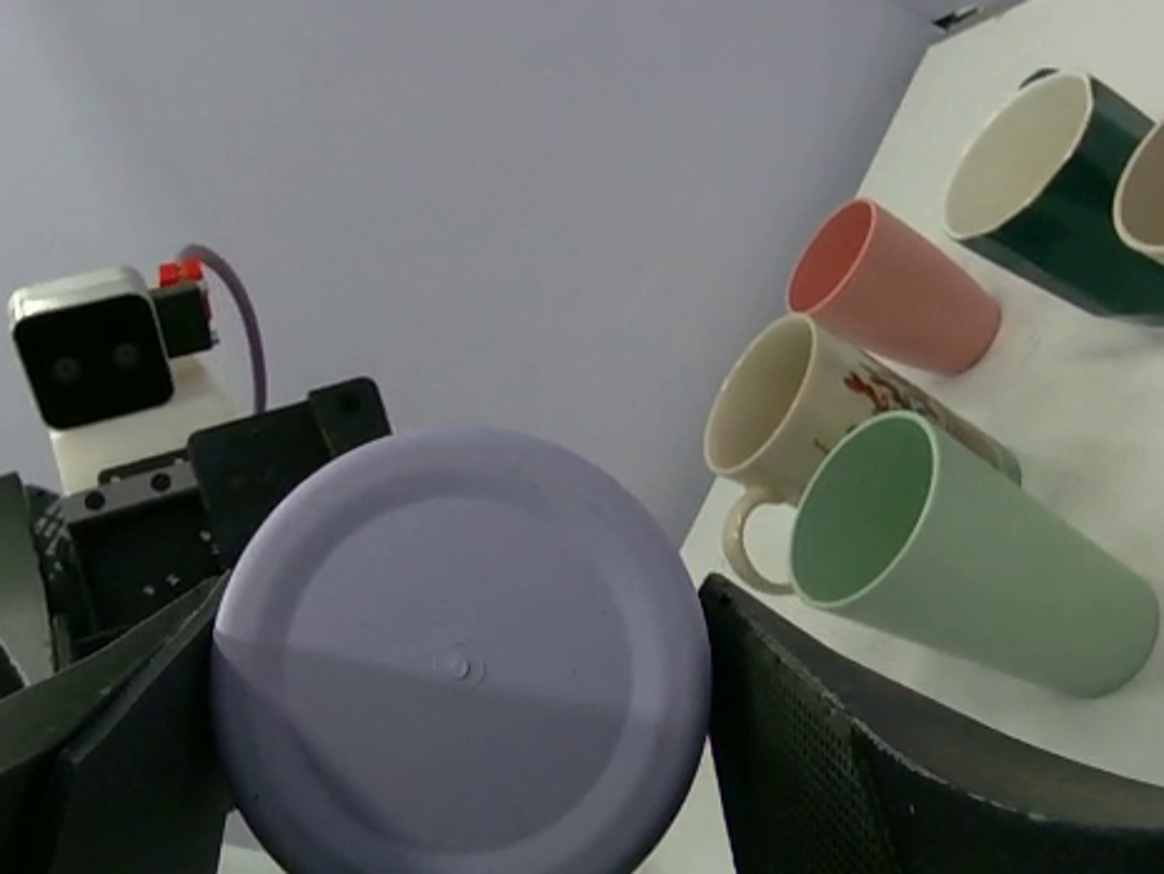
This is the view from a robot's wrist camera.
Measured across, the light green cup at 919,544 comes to 7.2 centimeters.
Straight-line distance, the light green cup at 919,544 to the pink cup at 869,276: 23.6 centimeters.
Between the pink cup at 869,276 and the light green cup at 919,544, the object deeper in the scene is the pink cup.
